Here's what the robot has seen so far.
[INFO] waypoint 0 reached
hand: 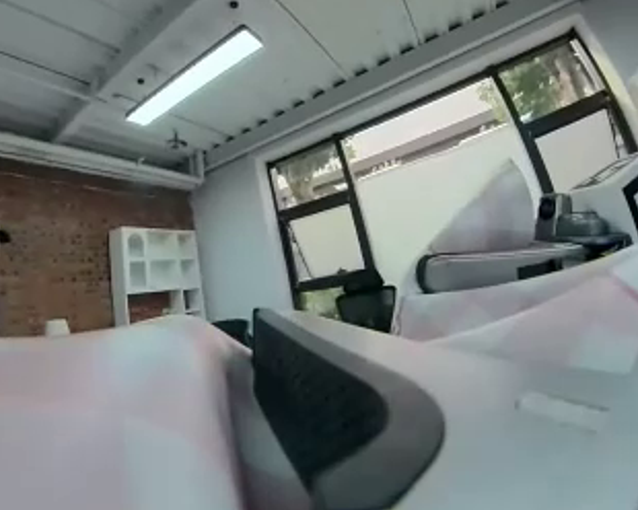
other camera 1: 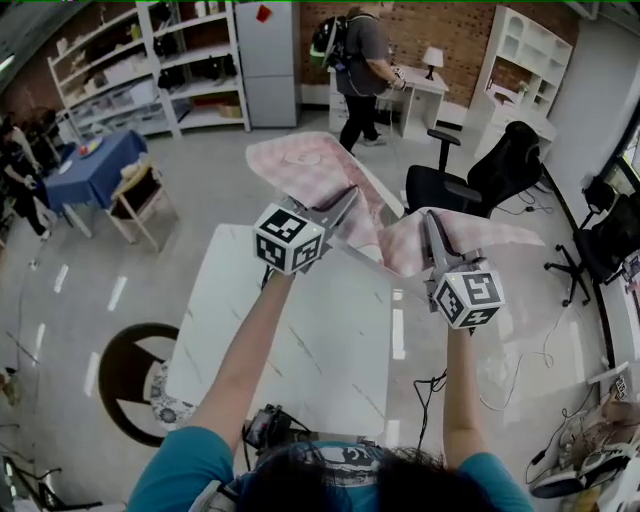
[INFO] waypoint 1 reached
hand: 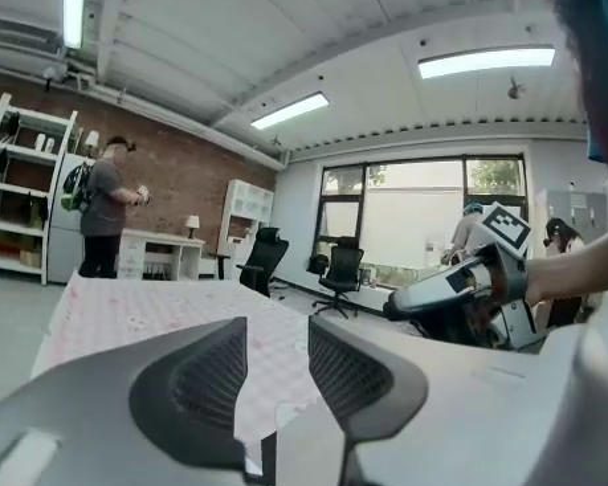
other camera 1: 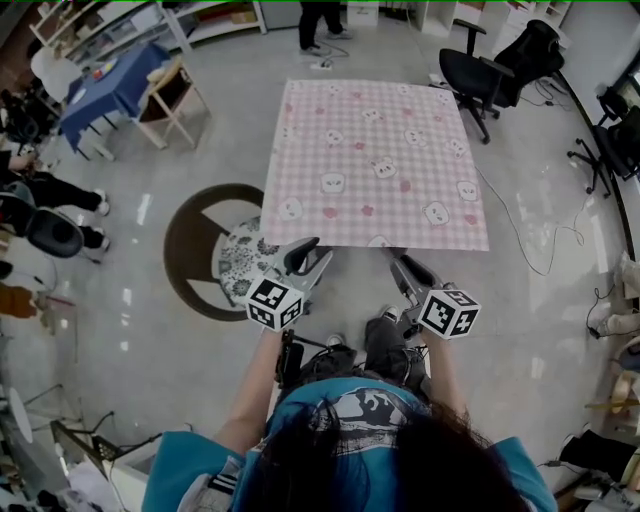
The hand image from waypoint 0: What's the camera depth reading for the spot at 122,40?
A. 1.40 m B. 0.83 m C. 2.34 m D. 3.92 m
A
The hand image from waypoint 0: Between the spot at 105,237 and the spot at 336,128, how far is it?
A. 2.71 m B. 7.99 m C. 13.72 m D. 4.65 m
A
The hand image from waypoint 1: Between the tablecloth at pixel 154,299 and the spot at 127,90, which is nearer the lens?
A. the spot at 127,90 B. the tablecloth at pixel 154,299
B
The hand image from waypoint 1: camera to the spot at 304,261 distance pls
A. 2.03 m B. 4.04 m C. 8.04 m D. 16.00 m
B
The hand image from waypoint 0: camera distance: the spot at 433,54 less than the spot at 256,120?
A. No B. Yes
B
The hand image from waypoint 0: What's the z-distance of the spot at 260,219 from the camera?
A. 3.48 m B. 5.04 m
A
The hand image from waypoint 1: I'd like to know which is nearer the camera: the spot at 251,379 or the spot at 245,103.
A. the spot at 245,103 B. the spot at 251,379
B
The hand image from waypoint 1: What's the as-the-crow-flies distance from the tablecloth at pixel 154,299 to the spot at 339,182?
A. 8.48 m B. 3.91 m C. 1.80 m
B
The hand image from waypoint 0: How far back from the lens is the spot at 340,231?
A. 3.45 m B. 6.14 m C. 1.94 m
A
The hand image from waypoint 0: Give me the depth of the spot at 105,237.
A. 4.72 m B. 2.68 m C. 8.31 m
B
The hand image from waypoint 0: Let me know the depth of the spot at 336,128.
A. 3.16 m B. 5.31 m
A
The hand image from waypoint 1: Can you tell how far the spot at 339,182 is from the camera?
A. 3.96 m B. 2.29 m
A
